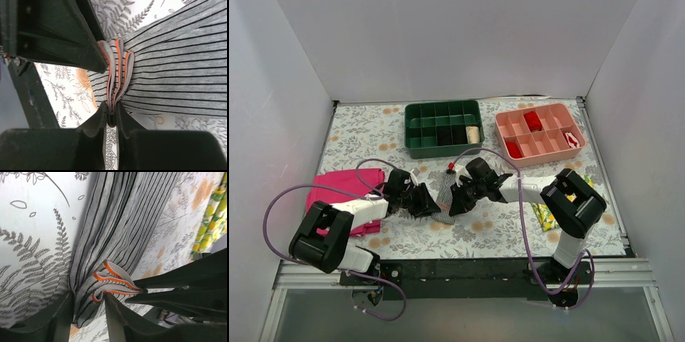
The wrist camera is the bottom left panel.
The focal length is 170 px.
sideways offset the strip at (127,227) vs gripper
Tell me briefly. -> 1.3 inches right, roughly.
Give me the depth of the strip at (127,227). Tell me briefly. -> 5.7 inches or so.
